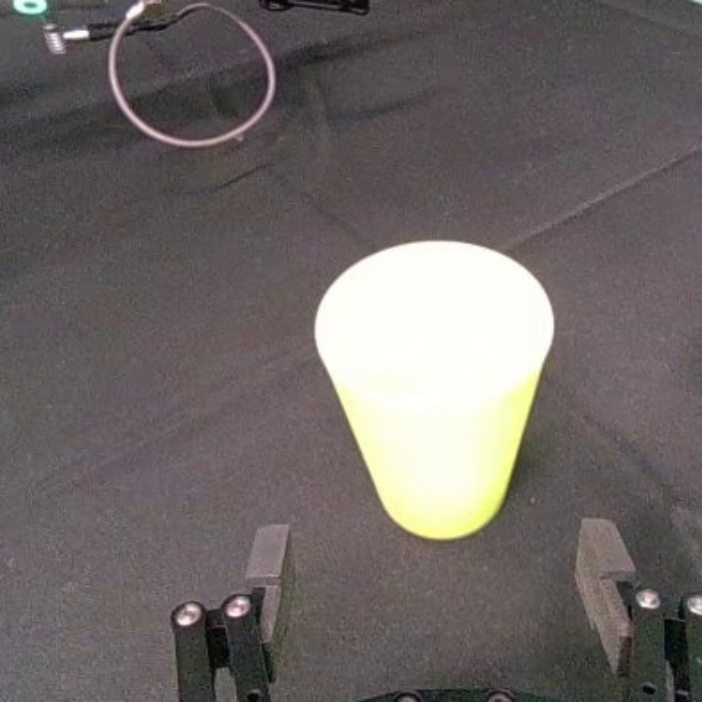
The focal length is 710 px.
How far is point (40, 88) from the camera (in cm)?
50.8
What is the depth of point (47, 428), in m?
0.28
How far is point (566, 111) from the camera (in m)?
0.43
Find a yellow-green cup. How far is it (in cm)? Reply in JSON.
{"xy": [432, 328], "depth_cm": 21.9}
